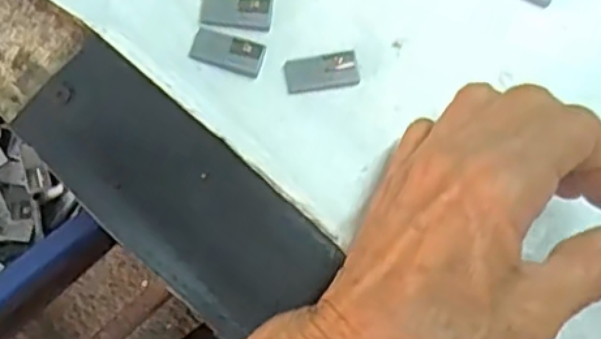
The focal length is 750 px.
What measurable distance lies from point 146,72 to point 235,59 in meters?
0.036

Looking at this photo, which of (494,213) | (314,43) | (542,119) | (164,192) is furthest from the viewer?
(314,43)

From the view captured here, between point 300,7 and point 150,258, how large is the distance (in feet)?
0.387

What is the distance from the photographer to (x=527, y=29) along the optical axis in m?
0.311

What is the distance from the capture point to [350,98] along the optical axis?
29.8cm

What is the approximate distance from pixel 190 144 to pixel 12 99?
7.7 cm

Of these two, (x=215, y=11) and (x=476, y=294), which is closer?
(x=476, y=294)

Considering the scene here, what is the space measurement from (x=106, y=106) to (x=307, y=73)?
0.079 metres

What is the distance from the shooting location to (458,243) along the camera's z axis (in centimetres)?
21.3

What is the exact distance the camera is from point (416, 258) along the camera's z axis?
0.707 ft

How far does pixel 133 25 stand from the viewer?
0.959ft

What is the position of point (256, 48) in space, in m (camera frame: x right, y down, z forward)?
(-0.018, -0.048, 0.299)

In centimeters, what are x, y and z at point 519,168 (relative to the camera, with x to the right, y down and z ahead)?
(6.1, 0.0, 21.4)

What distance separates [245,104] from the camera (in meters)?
0.288

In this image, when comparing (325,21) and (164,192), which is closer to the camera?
(164,192)

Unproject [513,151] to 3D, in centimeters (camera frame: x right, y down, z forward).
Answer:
(6.0, -0.5, 21.8)

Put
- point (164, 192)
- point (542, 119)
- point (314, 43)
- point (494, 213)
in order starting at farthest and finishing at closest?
point (314, 43)
point (164, 192)
point (542, 119)
point (494, 213)

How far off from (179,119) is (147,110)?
0.012 m

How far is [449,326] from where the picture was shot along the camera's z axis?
213mm

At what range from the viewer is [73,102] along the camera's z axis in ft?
0.921

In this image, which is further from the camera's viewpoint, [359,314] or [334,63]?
[334,63]

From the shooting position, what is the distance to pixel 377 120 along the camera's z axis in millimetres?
297

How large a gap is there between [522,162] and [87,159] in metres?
0.153
